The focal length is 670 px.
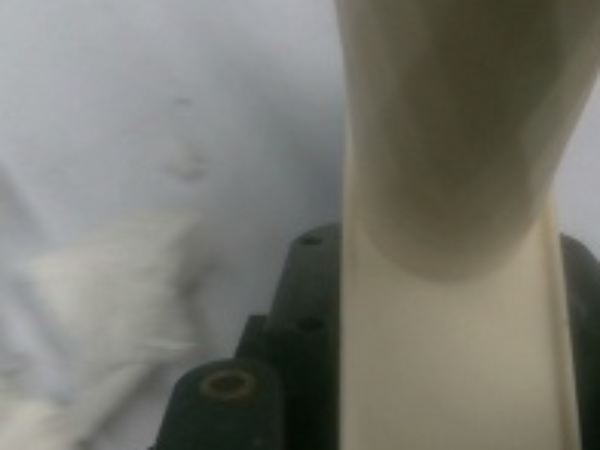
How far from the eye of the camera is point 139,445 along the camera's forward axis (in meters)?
0.125

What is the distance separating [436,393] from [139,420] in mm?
71

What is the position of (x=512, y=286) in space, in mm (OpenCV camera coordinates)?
(27, 8, 83)

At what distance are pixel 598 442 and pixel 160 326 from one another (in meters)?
0.088

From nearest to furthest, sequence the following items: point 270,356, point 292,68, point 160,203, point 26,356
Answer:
point 270,356 < point 26,356 < point 160,203 < point 292,68

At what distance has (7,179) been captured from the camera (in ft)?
0.462

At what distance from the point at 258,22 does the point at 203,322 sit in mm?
82

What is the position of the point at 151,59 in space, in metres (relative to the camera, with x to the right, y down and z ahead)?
(-0.034, -0.038, 0.163)

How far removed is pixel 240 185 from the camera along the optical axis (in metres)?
0.155

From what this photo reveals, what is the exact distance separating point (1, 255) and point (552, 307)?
0.103 metres

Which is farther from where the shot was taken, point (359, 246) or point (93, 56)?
point (93, 56)

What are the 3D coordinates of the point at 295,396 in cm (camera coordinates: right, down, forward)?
(0.0, 2.1, 7.9)

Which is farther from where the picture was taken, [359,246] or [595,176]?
[595,176]

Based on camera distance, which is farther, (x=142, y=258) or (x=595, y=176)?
(x=595, y=176)

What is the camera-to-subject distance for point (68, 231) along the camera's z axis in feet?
0.457

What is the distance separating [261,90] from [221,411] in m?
0.112

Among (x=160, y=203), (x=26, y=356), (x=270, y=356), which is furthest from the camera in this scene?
(x=160, y=203)

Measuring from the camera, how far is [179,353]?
0.441 feet

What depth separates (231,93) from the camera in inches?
6.49

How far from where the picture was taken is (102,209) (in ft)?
0.470

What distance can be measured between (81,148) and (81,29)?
3.1cm

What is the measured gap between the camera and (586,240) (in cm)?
17.8

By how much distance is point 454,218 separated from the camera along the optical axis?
0.077 metres
